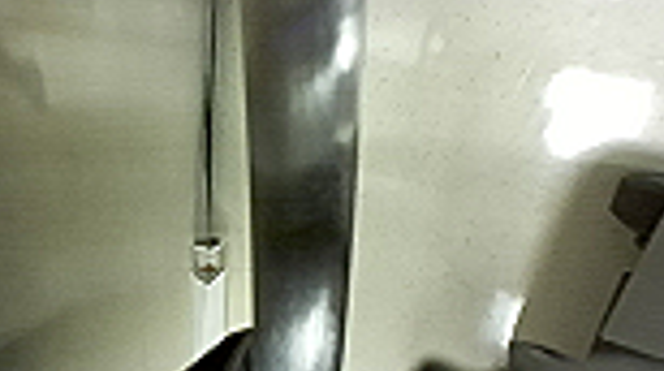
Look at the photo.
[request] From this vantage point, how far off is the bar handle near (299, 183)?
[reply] Looks like 22.7 centimeters.
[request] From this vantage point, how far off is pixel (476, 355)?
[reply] Looks like 78.6 centimeters.
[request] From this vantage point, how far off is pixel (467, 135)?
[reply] Looks like 69.7 centimeters.
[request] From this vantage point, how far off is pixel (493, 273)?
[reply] Looks like 73.6 centimeters.
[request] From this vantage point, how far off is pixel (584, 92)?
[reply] Looks like 63.3 centimeters.
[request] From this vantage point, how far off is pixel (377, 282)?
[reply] Looks like 81.2 centimeters.
